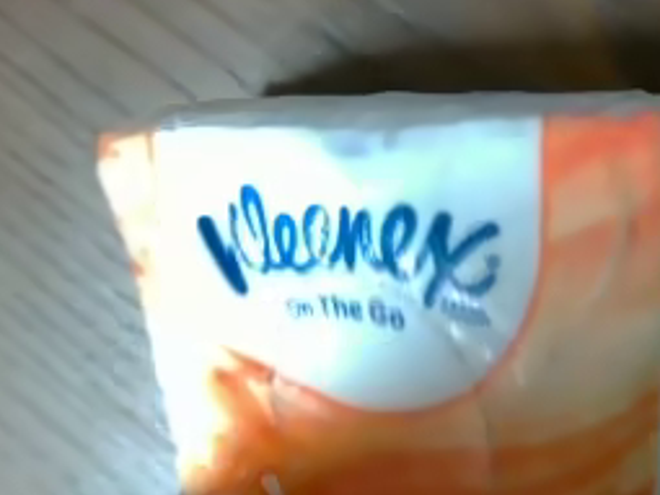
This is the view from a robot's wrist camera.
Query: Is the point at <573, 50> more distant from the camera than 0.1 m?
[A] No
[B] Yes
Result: A
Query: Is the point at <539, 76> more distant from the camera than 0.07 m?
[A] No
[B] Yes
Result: B
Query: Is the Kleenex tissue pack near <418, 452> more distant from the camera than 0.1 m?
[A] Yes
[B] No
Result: B
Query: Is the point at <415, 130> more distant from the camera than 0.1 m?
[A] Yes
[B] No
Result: B
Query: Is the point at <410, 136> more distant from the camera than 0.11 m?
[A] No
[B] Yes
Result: A
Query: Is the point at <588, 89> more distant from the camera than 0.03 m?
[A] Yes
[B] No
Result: A
